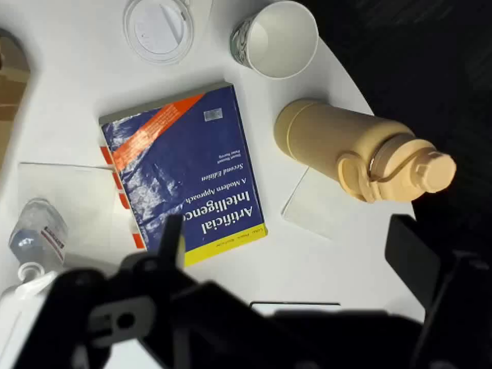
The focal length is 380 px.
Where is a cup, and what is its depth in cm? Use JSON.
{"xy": [273, 41], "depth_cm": 51.4}
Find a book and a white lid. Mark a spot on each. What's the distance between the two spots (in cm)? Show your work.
Book: at (175, 137), depth ≈ 50.3 cm
White lid: at (157, 18), depth ≈ 48.8 cm
Gap in the image plane ≈ 15.4 cm
Depth gap = 50.3 − 48.8 = 1.5 cm
Total distance = √(gap in the image plane² + depth gap²) = √(15.4² + 1.5²) = 15.5 cm
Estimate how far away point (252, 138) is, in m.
0.582
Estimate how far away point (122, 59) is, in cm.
49.3
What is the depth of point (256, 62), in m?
0.519
